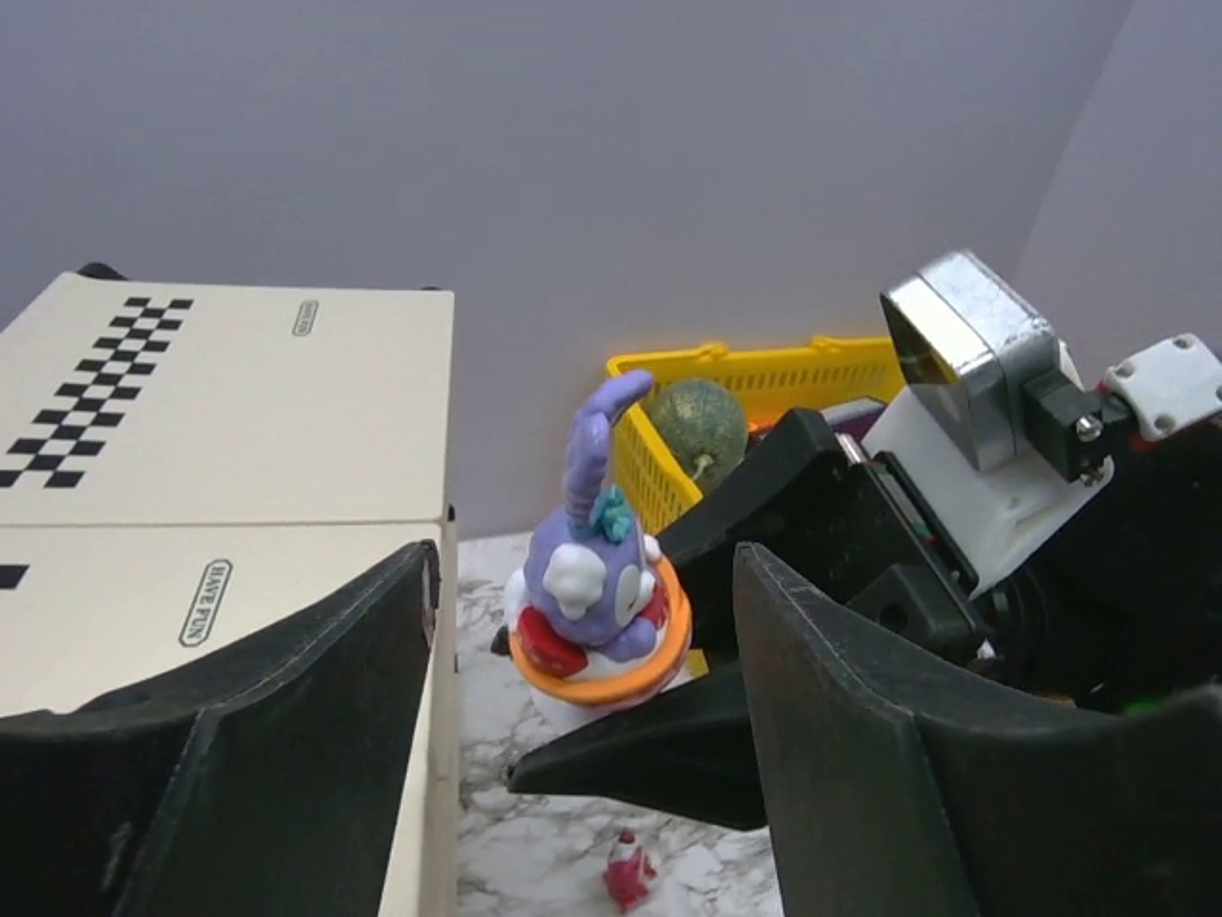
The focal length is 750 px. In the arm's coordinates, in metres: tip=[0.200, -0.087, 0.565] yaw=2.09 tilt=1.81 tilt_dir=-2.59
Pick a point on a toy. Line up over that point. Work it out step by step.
Toy: at (596, 595)
Spot straight below the gripper: (542, 865)
Gap right in the picture ≈ 0.004 m
Gap up in the picture ≈ 0.008 m
Picture right, in the arm's axes = (cos(yaw), sin(yaw)) = (cos(2.09), sin(2.09)) = (-0.496, 0.868)
Picture up, in the arm's axes = (-sin(yaw), cos(yaw)) = (-0.868, -0.496)
Move = gap right * picture right + gap up * picture up = 0.004 * (-0.496, 0.868) + 0.008 * (-0.868, -0.496) = (-0.009, 0.000) m
Goal = tip + move = (0.200, -0.087) + (-0.009, 0.000) = (0.191, -0.087) m
Distance to move = sqrt((-0.009)^2 + 0.000^2) = 0.009 m
Lined up before the move (within 0.02 m)? 0.009 < 0.02, so yes
